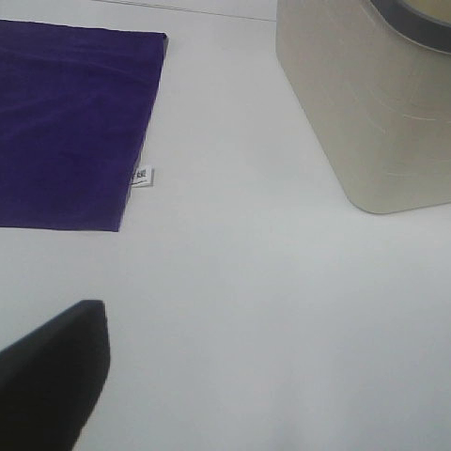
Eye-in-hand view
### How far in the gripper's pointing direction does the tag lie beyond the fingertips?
0.341 metres

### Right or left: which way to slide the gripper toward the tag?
left

